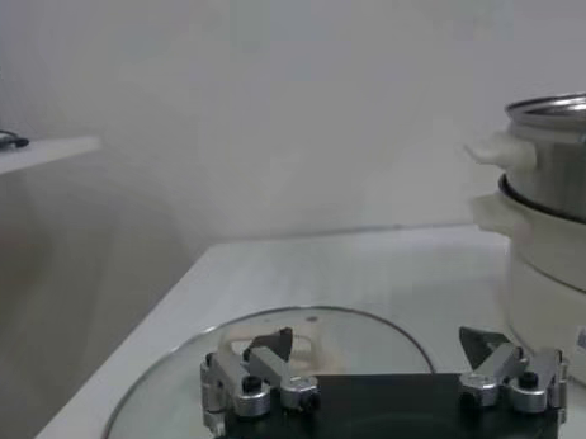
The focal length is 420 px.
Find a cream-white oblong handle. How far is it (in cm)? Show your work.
Pixel: (501, 151)
Edges: (474, 143), (536, 159)
Apparent size = √((536 - 474)² + (159 - 143)²) = 64 px
Real size ≈ 5.6 cm
Depth = focal length × real size / apparent size = 420 × 5.6 / 64 = 36.8 cm
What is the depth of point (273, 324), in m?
0.474
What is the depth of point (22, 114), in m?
0.676
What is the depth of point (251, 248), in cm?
71.0
